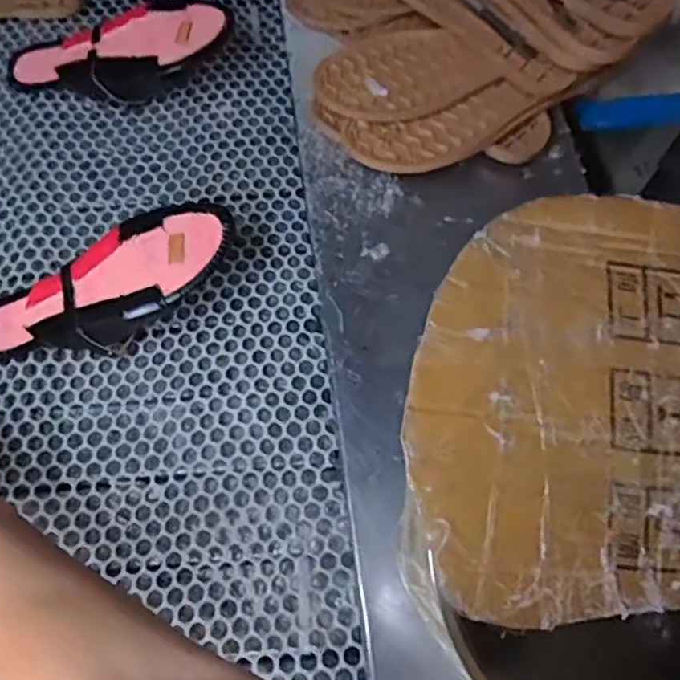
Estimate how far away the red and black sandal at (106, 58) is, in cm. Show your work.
Opposite edges: (22, 90), (229, 10)
Real size ≈ 21.1 cm
Size in pixels = √((229 - 22)² + (90 - 10)²) = 222 px
Focal length ≈ 620 px
Depth = focal length × real size / size in pixels = 620 × 21.1 / 222 = 58.9 cm
